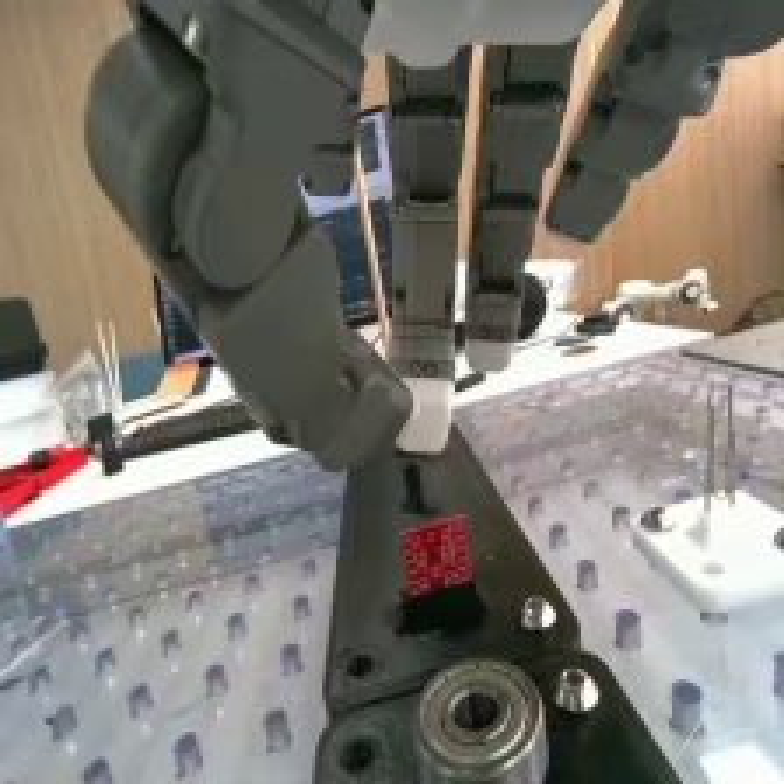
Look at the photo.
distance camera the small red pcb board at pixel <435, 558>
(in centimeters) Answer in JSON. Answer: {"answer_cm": 14.2}
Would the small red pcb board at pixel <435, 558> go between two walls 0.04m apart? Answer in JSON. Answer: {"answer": true}
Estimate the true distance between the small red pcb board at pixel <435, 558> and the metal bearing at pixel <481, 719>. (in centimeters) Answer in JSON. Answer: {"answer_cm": 5.4}
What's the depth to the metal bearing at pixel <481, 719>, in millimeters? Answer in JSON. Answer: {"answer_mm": 89}
